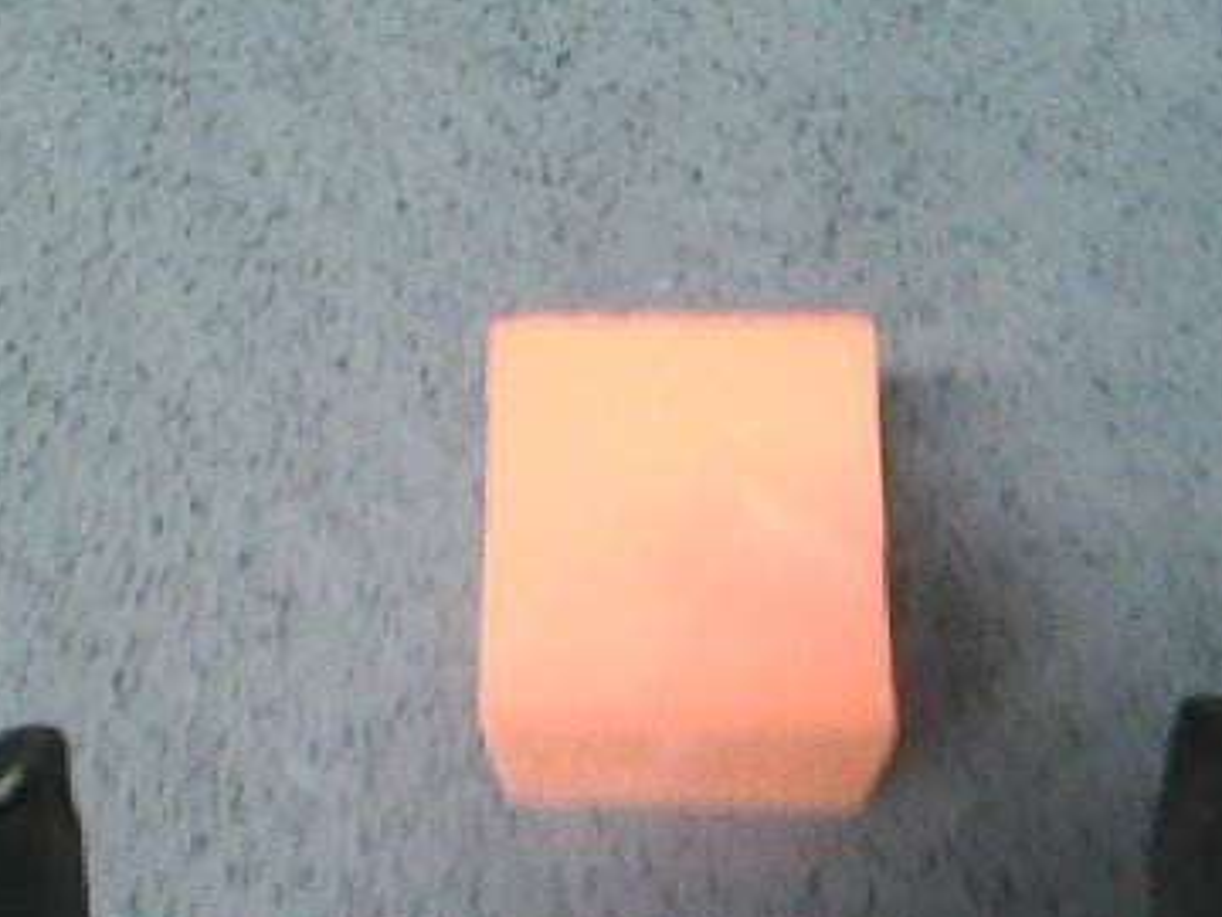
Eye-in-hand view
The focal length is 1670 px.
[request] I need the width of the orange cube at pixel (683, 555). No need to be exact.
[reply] About 6 cm.
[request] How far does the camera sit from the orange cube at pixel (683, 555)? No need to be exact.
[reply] About 24 cm.
